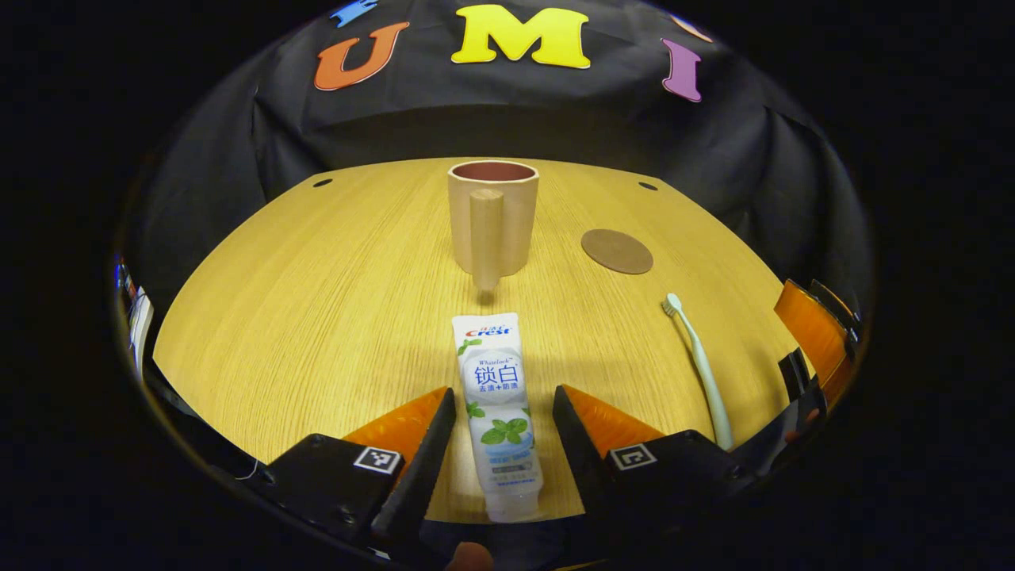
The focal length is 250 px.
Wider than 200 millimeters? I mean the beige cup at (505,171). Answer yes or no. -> no
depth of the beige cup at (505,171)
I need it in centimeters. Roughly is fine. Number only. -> 22
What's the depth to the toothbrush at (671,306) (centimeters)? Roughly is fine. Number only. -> 20
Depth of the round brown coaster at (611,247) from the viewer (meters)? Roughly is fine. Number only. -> 0.28
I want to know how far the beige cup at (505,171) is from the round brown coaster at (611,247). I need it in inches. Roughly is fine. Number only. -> 6
